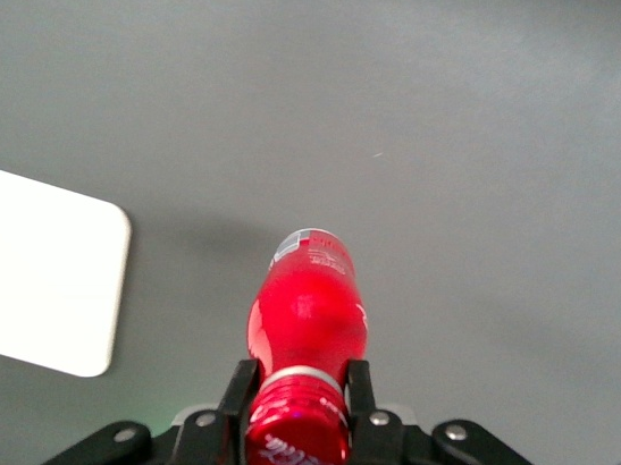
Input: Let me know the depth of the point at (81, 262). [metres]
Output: Around 0.596 m.
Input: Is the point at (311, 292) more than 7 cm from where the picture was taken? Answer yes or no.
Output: Yes.
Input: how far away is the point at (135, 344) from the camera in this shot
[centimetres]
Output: Around 62.8 cm.
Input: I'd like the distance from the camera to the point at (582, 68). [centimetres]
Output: Around 48.8 cm.
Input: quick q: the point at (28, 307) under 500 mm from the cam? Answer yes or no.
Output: No.
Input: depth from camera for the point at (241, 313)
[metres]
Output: Around 0.603 m.
